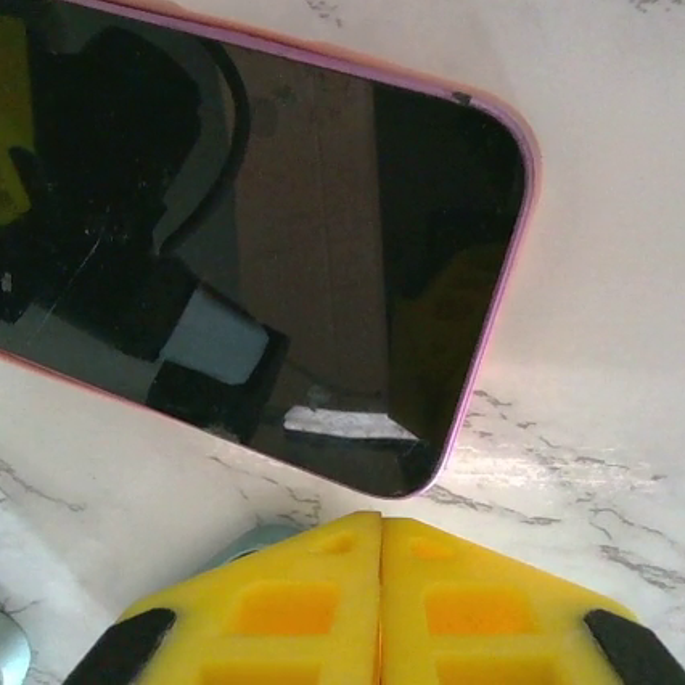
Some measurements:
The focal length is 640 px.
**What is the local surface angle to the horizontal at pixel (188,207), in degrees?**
3°

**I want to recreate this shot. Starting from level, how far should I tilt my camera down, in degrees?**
64°

